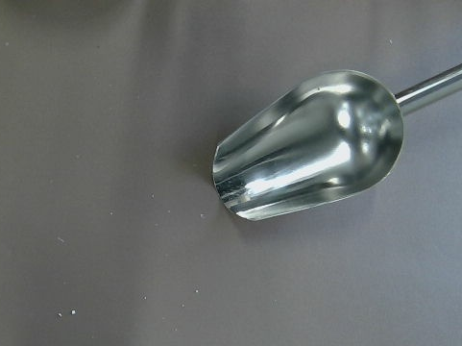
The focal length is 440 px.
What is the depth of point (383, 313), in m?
0.372
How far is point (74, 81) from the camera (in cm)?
38.2
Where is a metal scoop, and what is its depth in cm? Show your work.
Location: (309, 159)
Edge pixels: (331, 72), (381, 179)
Size in pixels = sqrt((381 - 331)^2 + (179 - 72)^2) = 118 px
True size ≈ 9.2 cm
Distance from the camera = focal length * true size / size in pixels = 440 * 9.2 / 118 = 34.3 cm
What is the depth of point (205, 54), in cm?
38.6
